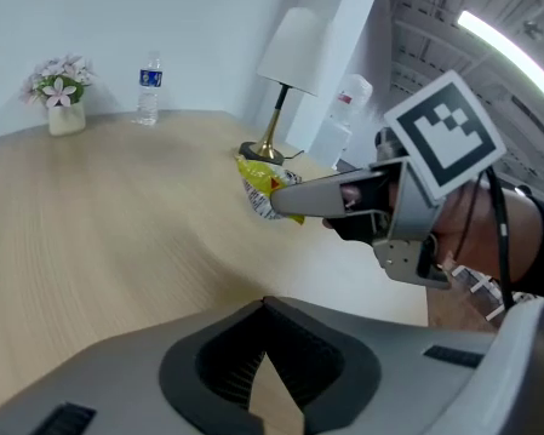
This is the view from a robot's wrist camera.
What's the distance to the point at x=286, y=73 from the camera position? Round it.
31 centimeters
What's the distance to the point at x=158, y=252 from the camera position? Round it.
19 centimeters
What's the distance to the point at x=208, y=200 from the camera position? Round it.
29 centimeters
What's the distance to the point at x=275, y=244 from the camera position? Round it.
27 centimeters
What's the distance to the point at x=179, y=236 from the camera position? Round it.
22 centimeters
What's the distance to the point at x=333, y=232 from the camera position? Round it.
36 centimeters
